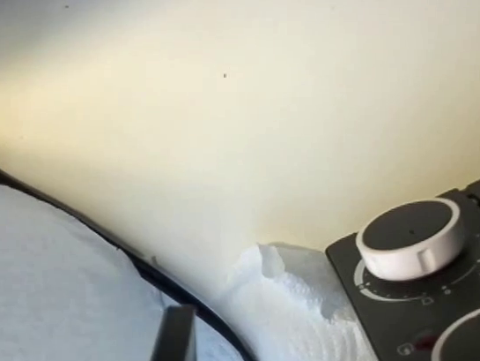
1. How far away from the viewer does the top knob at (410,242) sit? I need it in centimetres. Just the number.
24.2
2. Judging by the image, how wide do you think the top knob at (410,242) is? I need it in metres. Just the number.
0.039
